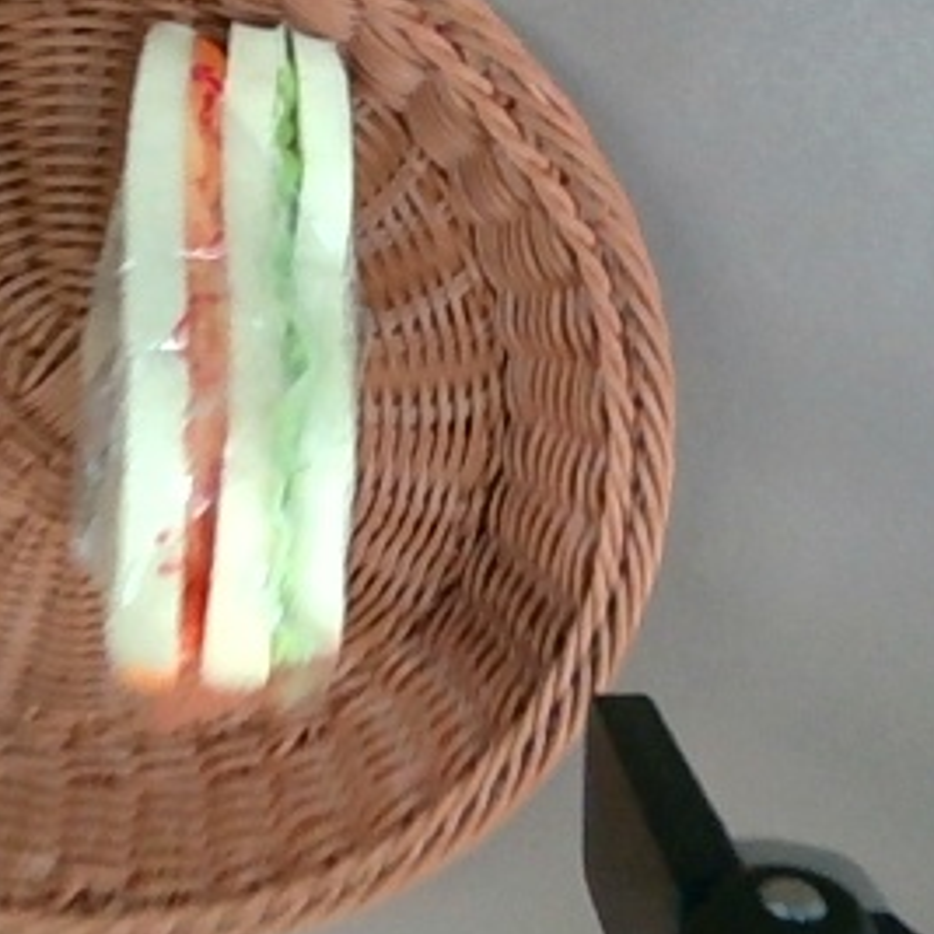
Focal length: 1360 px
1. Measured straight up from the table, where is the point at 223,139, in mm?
Approx. 55 mm
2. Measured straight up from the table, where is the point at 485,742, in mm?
Approx. 47 mm
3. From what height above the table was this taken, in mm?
Approx. 349 mm
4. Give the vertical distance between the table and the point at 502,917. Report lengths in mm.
Approx. 0 mm
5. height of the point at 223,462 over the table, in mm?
Approx. 106 mm
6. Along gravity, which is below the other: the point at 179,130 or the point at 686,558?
The point at 686,558
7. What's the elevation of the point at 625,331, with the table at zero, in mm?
Approx. 54 mm
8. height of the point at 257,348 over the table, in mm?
Approx. 88 mm
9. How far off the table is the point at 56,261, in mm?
Approx. 15 mm
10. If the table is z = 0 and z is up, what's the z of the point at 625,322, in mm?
Approx. 53 mm
